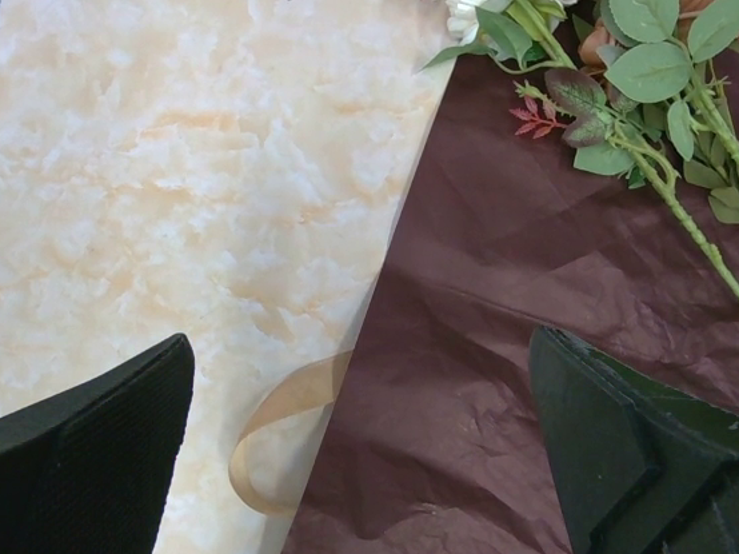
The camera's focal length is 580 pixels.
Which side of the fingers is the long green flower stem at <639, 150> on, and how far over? Right: 15.8 cm
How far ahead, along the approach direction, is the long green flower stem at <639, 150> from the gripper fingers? 18.9 cm
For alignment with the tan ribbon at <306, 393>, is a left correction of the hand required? Yes
